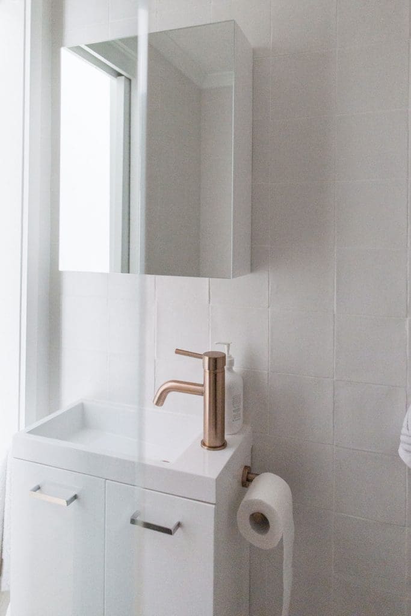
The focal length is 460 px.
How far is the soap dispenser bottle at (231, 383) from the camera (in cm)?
116.8
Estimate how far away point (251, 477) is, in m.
1.162
